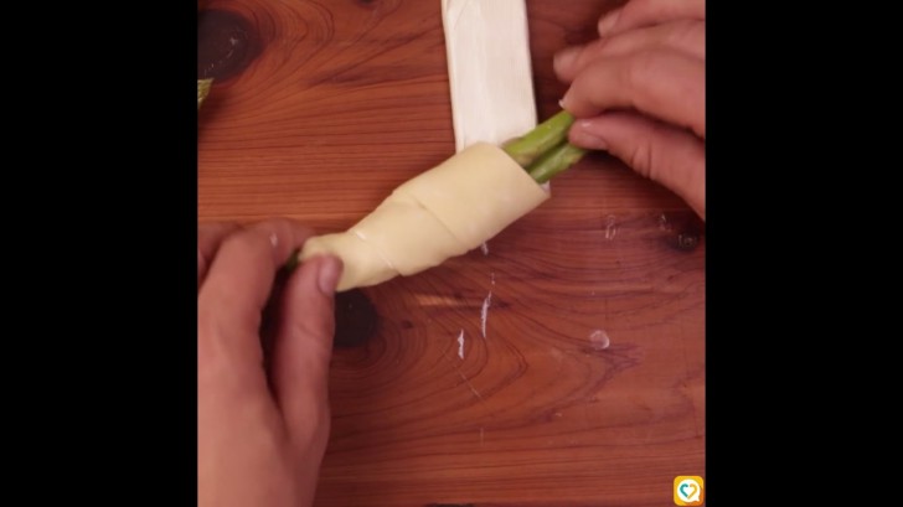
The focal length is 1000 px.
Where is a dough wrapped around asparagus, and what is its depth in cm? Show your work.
Pixel: (449, 208)
Opposite edges: (300, 260), (573, 146)
Apparent size = sqrt((573 - 300)^2 + (260 - 146)^2) = 296 px
True size ≈ 10.5 cm
Distance from the camera = focal length * true size / apparent size = 1000 * 10.5 / 296 = 35.5 cm
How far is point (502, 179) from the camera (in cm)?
35.9
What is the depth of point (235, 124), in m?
0.386
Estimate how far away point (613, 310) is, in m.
0.380
